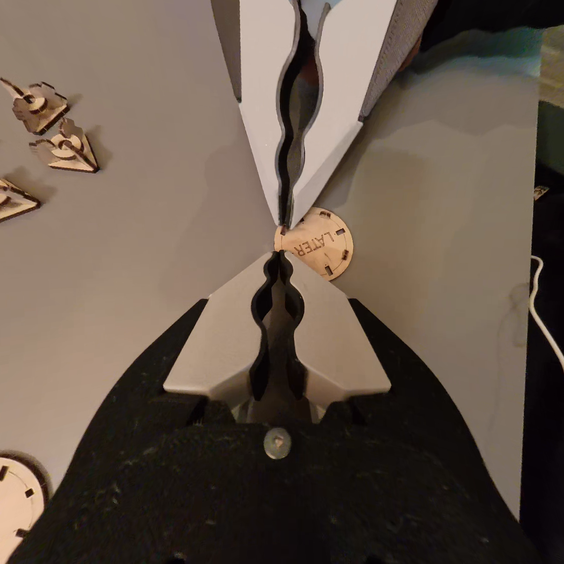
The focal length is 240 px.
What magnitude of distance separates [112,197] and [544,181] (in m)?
0.45

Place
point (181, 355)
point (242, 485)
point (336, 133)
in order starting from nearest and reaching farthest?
point (242, 485) < point (181, 355) < point (336, 133)

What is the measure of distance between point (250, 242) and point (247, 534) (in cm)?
13.5

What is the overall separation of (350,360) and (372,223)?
0.12m

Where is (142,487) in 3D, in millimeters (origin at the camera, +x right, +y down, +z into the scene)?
(-26, 38, 44)

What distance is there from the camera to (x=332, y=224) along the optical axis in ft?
0.53

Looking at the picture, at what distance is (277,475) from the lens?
0.04 m

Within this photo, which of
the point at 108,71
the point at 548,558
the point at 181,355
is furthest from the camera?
the point at 108,71

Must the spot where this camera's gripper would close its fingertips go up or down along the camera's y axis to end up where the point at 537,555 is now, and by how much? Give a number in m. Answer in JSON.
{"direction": "down", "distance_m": 0.061}

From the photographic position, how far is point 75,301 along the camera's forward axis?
13.6 cm

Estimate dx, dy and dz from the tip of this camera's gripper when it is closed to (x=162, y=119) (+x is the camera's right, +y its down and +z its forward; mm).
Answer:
(-85, -100, 15)

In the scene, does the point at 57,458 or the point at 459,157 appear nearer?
the point at 57,458

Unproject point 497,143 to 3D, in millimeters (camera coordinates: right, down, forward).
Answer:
(177, -114, 194)

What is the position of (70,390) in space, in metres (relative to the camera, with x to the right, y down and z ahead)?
(-0.113, 0.058, 0.126)

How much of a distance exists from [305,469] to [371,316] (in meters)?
0.06

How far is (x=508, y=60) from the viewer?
216 mm

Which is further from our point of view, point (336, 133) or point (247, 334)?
point (336, 133)

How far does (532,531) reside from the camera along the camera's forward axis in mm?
138

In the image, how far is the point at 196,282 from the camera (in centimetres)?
14.6

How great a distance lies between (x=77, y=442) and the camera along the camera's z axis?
0.12 metres

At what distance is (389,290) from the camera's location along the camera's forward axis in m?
0.16

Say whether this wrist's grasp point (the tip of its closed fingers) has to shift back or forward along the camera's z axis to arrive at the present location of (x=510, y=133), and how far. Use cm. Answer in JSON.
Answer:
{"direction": "forward", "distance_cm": 4.5}

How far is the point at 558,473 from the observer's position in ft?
0.46

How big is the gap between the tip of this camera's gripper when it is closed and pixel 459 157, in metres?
0.17

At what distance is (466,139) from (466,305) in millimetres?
138

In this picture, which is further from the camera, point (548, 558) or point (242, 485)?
point (548, 558)

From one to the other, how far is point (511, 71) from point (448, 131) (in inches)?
3.98
